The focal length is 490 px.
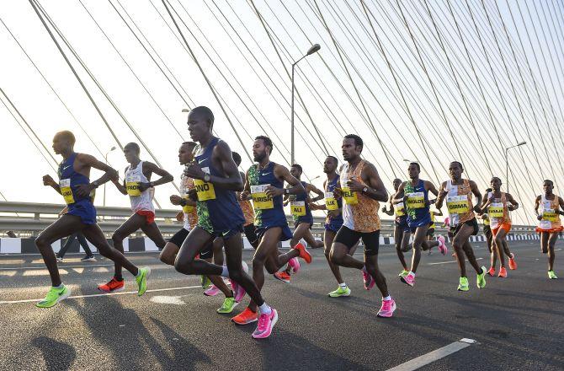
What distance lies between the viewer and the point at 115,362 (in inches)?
125

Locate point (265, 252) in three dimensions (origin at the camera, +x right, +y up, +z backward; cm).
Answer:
(-17, -71, -512)

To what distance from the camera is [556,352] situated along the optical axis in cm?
373

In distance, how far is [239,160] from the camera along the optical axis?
7.04 meters

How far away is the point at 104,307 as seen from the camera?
5023mm

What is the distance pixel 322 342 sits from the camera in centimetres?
386

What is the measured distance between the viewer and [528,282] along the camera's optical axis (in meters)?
8.52

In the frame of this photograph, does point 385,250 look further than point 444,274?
Yes

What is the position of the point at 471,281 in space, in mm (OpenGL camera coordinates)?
(3297, -1659, -8438)

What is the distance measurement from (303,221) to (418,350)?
435 centimetres

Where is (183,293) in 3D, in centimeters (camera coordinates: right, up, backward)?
(-126, -138, -625)

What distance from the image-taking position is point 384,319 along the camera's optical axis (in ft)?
15.9

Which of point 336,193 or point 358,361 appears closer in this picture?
point 358,361

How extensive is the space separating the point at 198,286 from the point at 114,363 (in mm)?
3770

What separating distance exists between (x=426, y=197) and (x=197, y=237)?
5288 mm

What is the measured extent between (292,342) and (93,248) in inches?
416

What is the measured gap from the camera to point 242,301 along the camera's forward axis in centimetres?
579

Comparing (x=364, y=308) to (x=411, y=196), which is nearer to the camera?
(x=364, y=308)

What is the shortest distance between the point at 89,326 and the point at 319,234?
20.2m

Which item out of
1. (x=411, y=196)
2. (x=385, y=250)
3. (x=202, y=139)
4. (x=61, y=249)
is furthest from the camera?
(x=385, y=250)

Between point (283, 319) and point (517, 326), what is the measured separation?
2.26m

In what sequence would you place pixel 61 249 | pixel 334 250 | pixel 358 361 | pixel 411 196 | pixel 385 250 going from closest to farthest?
pixel 358 361, pixel 334 250, pixel 411 196, pixel 61 249, pixel 385 250

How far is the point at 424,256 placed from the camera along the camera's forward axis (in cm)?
1544
